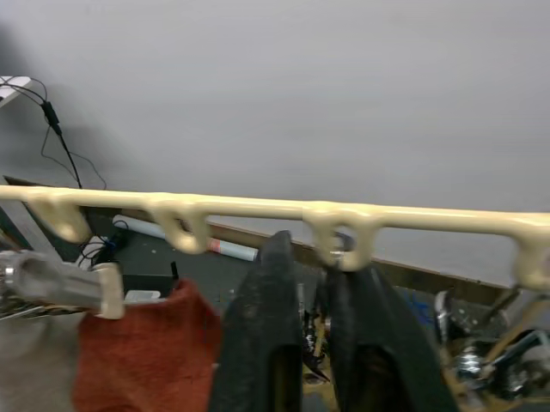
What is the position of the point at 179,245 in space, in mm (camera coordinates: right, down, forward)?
(-26, 11, 92)

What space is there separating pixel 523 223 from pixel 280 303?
0.052 meters

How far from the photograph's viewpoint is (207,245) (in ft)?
0.301

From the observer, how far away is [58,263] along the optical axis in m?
0.120

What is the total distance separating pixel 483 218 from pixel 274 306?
0.046 meters

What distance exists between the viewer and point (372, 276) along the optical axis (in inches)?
2.94

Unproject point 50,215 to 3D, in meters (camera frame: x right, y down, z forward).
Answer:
(-0.069, 0.004, 0.101)

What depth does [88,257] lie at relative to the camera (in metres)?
1.059

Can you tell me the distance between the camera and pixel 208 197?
0.275 feet

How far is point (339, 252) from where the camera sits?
0.250 feet

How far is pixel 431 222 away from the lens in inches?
2.86

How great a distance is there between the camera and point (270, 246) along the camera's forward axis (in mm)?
83

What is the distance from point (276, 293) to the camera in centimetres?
6.8

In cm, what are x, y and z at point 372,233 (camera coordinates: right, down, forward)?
(2.2, 0.7, 7.4)
